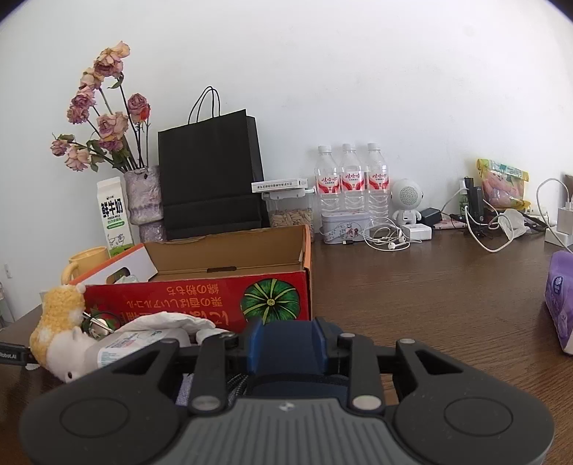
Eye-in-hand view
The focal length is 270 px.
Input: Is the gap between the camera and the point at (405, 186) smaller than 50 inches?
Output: yes
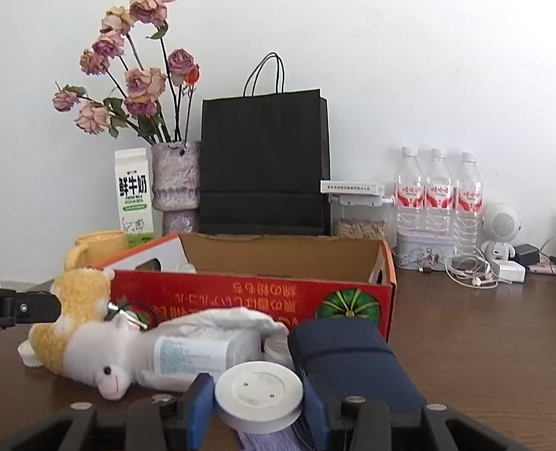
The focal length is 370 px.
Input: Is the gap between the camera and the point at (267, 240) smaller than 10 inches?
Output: no
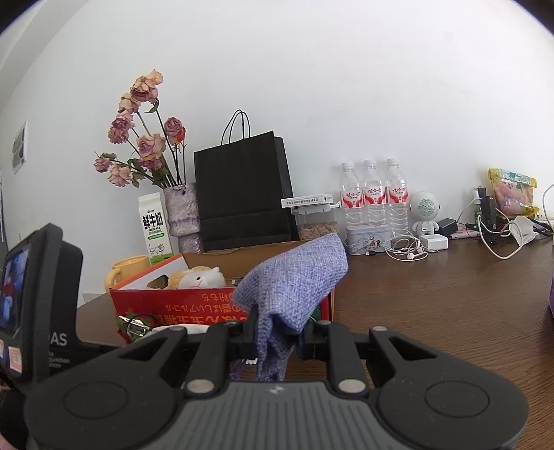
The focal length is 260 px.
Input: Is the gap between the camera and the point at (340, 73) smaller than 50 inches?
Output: yes
